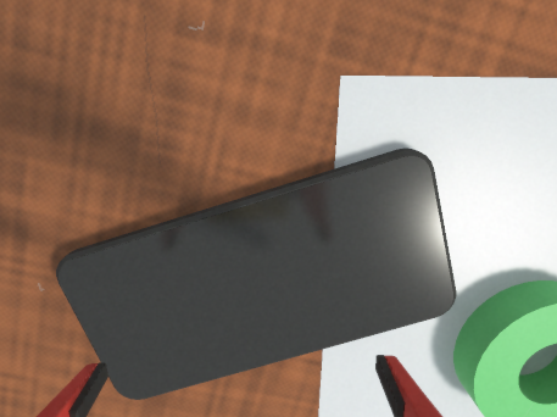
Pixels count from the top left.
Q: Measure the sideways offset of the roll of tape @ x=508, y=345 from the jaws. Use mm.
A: 109 mm right
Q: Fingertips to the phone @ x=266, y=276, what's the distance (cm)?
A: 5.1 cm
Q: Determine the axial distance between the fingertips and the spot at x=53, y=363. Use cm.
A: 5.7 cm
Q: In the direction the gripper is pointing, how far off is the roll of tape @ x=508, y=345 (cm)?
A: 4.3 cm
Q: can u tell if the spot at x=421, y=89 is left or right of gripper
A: right
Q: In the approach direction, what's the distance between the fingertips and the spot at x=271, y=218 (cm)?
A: 5.0 cm
